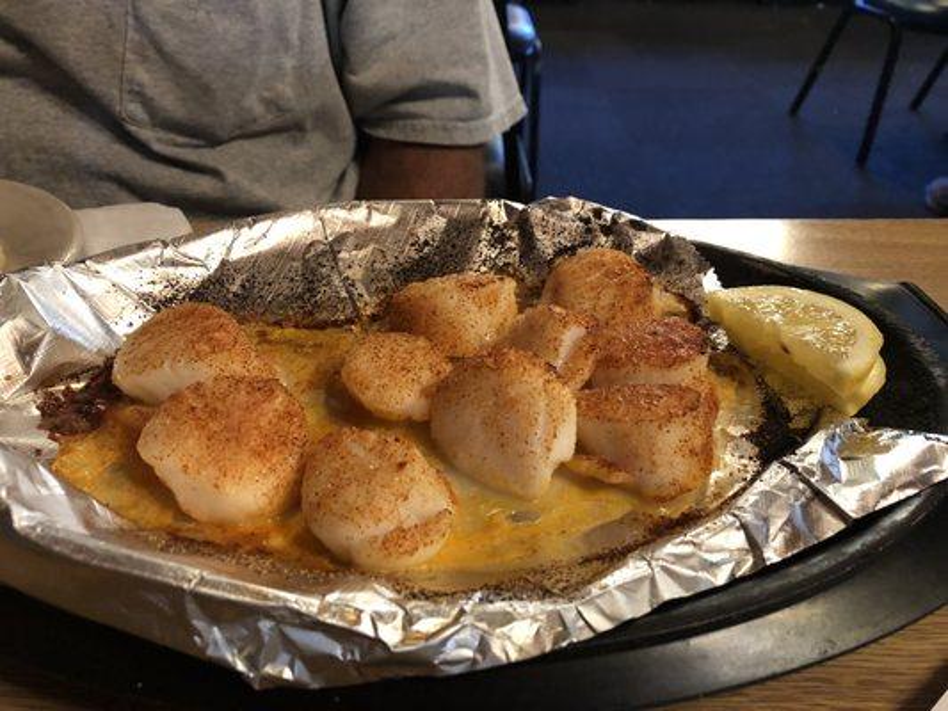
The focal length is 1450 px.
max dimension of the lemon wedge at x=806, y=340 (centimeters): 6
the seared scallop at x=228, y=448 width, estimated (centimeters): 4
